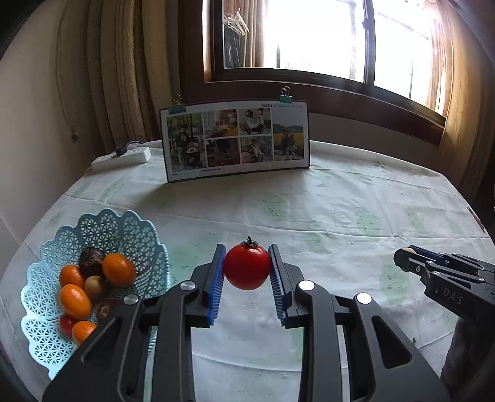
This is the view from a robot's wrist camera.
**Question:** Calling sorted(objects, key=lambda o: o.y) on pixel coordinates with y pointing down, which is first, the red cherry tomato located at <246, 263> or the white power strip?
A. the white power strip
B. the red cherry tomato
**Answer:** A

**Question:** For the sentence 'the red cherry tomato located at <246, 263> is ___ than the photo collage board located at <250, 136>', which word would give a correct statement, bigger or smaller?
A. smaller
B. bigger
**Answer:** A

**Question:** Which way, right or left in the camera view, would the red cherry tomato located at <246, 263> need to slide to close the horizontal gap with the white power strip?
A. right
B. left
**Answer:** B

**Question:** If the image were rotated 90 degrees counterclockwise, would the white power strip be below or above the red cherry tomato located at <246, 263>?
A. below
B. above
**Answer:** A

**Question:** Judging sizes from this photo as if everything were the same distance away, would you underestimate or overestimate the size of the white power strip relative to the red cherry tomato located at <246, 263>?
A. overestimate
B. underestimate
**Answer:** B

**Question:** If a claw at its widest opening fit the photo collage board located at <250, 136> with no room to spare, could it pick up the red cherry tomato located at <246, 263>?
A. yes
B. no
**Answer:** A

